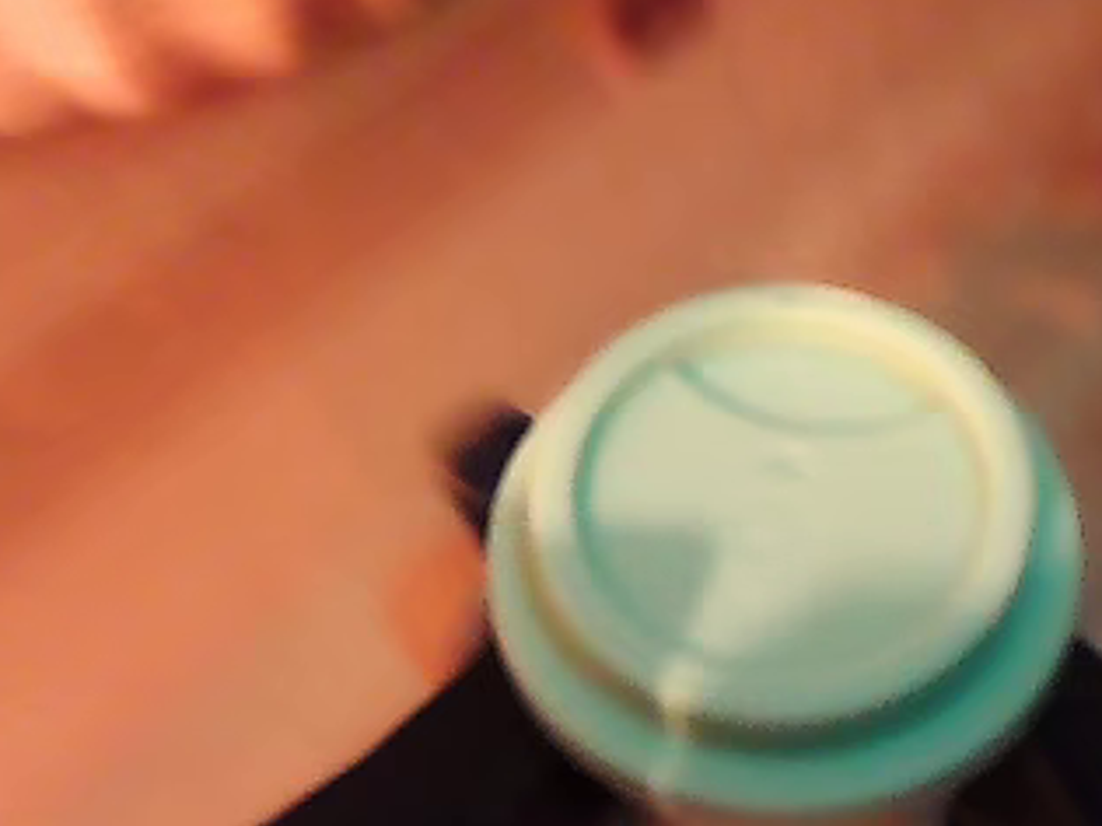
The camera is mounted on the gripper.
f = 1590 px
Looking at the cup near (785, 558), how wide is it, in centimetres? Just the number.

3.1

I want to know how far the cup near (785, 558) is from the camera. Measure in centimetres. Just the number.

8.7

